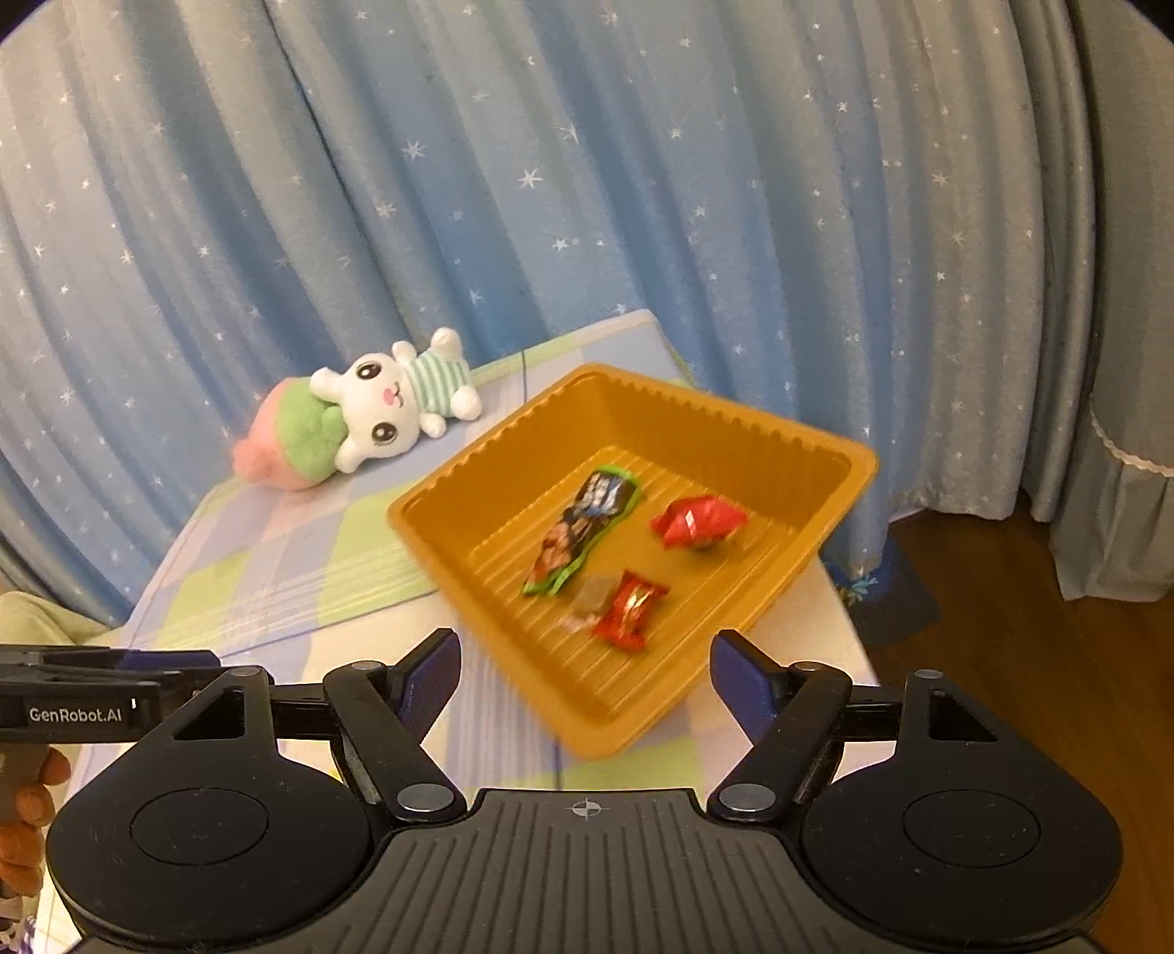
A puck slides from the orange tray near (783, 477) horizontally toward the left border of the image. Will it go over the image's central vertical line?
Yes.

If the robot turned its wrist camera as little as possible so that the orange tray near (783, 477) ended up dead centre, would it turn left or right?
Right.

